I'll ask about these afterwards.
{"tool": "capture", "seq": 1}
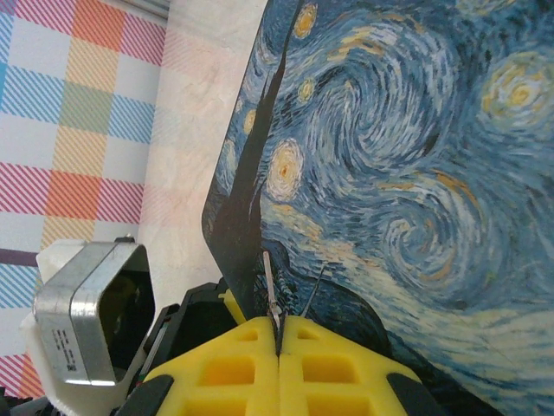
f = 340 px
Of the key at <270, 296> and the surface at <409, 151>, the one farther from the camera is the key at <270, 296>.
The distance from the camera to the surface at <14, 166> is 609 millimetres.
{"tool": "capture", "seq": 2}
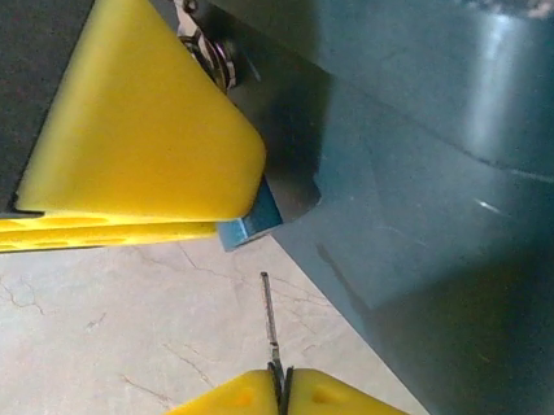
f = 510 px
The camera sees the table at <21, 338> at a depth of 235 millimetres.
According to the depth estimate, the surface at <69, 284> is 238 millimetres from the camera.
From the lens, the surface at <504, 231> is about 62 millimetres away.
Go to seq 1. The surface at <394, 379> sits 61 millimetres from the camera.
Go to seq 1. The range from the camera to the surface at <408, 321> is 75 millimetres.
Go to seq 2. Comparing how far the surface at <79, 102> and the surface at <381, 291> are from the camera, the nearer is the surface at <79, 102>.
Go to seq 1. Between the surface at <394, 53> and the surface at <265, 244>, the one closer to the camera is the surface at <394, 53>.
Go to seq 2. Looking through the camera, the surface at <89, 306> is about 223 millimetres away.
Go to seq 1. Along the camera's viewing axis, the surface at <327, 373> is 73 millimetres out.
